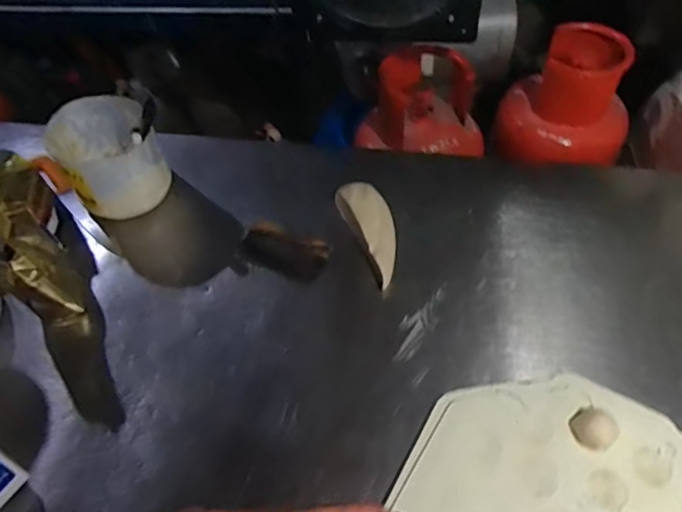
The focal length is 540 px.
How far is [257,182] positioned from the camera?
103.3cm

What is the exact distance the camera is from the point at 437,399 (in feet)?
2.30

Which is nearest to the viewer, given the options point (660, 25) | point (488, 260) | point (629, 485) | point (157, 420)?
point (629, 485)

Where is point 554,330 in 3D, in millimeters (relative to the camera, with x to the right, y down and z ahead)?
(300, 105, 754)

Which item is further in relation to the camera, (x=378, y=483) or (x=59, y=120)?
(x=59, y=120)

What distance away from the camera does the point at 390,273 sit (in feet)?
2.69

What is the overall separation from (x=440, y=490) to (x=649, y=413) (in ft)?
0.93

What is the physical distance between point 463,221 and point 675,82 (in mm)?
716

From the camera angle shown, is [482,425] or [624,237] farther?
[624,237]

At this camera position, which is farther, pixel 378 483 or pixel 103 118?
pixel 103 118

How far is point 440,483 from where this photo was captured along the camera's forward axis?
25.29 inches

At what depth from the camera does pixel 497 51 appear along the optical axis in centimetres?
136.3

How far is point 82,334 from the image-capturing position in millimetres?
814

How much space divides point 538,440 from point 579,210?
0.40m

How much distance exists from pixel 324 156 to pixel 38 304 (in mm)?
553

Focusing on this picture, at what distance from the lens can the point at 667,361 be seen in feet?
2.37

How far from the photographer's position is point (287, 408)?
0.72 m

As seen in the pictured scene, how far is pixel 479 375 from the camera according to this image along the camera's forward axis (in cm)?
72.1

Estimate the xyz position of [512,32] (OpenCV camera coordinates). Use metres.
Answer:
(0.428, -0.556, 1.336)

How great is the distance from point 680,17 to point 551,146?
0.52m

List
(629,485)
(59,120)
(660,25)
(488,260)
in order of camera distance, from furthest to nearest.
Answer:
(660,25), (59,120), (488,260), (629,485)

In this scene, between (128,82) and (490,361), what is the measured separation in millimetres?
1826

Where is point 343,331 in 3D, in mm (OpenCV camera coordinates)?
(4, 111, 784)
